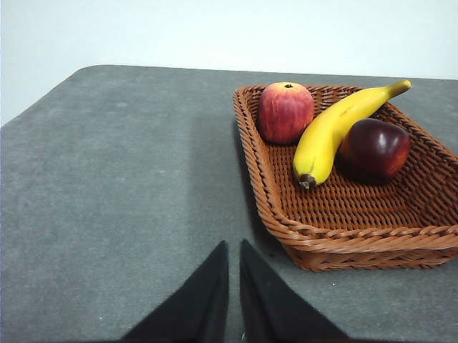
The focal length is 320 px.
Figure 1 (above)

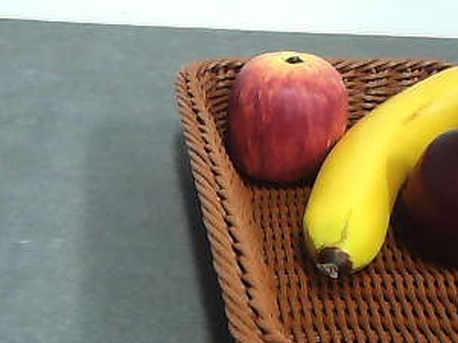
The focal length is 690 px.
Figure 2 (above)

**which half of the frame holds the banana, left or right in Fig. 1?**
Right.

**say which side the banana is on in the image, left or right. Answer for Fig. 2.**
Right.

